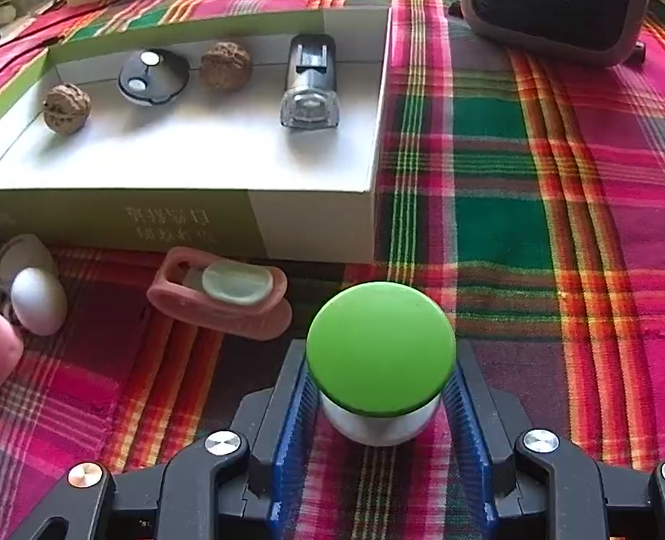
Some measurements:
**Question:** How distant is the plaid-covered bench located at 644,214 from the spot at pixel 620,398, in cm? A rough figure will do.
**Answer:** About 9 cm

**Question:** Depth of the small black lamp located at 313,78 from the viewer, in cm? A rough figure will do.
**Answer:** About 20 cm

**Question:** Calculate the distance from the pink case located at 221,294 to the green-capped knob located at 379,358. Report lengths in cm. A rough figure will do.
**Answer:** About 6 cm

**Question:** Is the gap between the camera and the green-capped knob located at 379,358 smaller than 6 cm? Reply YES or NO.
**Answer:** NO

**Question:** Between the green tray located at 168,226 and the spot at pixel 32,177, which is further from where the shot was taken?
**Answer:** The spot at pixel 32,177

**Question:** Tell me how far into the scene the spot at pixel 236,452 sits, measured from the camera. Report lengths in cm. A rough figure will do.
**Answer:** About 8 cm

**Question:** the pink case located at 221,294 vs the plaid-covered bench located at 644,214, which is further away
**Answer:** The plaid-covered bench

